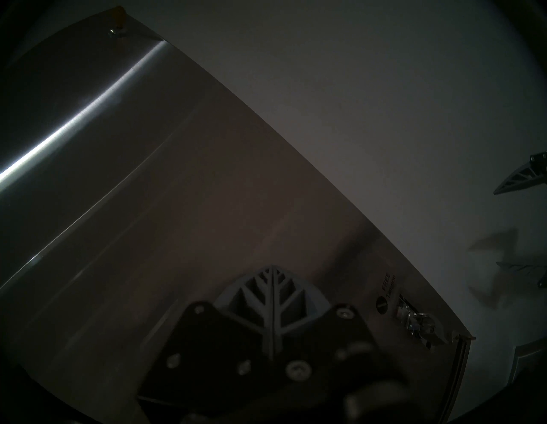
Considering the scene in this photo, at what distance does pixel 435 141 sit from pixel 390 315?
0.348 metres

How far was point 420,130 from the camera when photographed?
362 mm

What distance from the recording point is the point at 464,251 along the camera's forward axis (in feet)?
1.393

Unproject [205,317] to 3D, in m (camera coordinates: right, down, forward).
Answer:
(-0.026, 0.040, 0.077)

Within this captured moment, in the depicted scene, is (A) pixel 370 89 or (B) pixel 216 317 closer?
(B) pixel 216 317

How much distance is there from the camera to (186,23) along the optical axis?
32.1 cm

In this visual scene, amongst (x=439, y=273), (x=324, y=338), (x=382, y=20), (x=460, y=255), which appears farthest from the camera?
(x=460, y=255)

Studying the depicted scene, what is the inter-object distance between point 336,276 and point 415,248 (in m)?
0.212

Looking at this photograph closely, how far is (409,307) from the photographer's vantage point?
209mm

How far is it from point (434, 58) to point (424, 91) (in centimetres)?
6.1

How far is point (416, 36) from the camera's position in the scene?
26.1 cm

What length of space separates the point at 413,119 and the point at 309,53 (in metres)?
0.233

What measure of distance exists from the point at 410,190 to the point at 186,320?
0.453 m

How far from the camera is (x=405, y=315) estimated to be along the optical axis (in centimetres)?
20.4

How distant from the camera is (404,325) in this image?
0.200 meters

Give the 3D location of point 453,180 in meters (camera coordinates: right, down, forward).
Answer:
(0.381, -0.067, 0.387)

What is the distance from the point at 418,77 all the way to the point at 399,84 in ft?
0.116

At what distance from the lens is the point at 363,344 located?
2.44 inches

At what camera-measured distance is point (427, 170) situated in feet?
1.314

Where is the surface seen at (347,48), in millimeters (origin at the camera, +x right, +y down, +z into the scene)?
(132, -293, 327)

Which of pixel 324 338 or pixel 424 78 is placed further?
pixel 424 78

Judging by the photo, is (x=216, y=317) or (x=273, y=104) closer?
(x=216, y=317)

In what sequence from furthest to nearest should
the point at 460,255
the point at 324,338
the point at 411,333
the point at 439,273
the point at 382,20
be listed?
the point at 460,255
the point at 439,273
the point at 382,20
the point at 411,333
the point at 324,338
